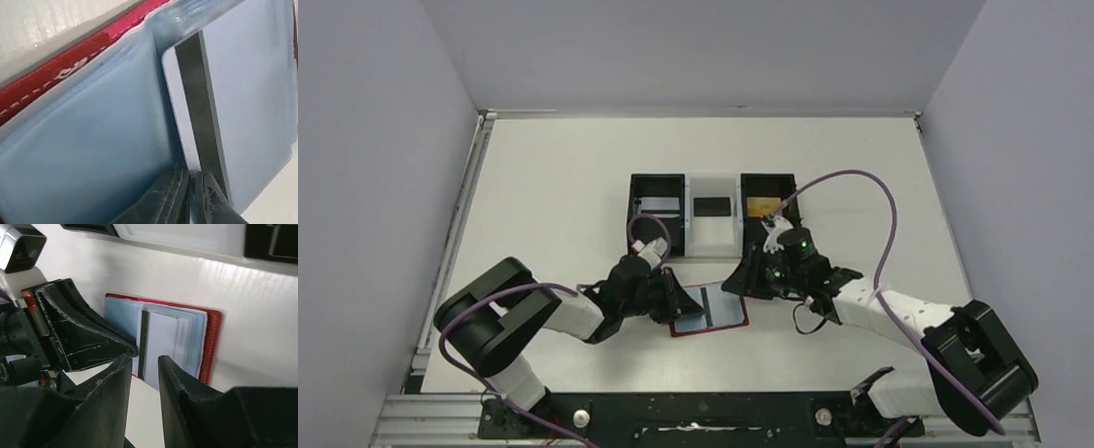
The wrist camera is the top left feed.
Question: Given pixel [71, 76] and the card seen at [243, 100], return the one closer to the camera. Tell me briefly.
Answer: Pixel [71, 76].

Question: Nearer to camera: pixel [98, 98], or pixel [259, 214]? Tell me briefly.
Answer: Pixel [98, 98] is closer.

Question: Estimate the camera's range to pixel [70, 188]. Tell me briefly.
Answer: About 0.111 meters from the camera.

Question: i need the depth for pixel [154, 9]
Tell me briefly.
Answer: That's 0.124 meters.

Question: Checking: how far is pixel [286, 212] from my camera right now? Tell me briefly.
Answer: Approximately 0.252 meters.

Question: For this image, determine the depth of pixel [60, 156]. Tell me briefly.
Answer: Somewhere near 0.107 meters.

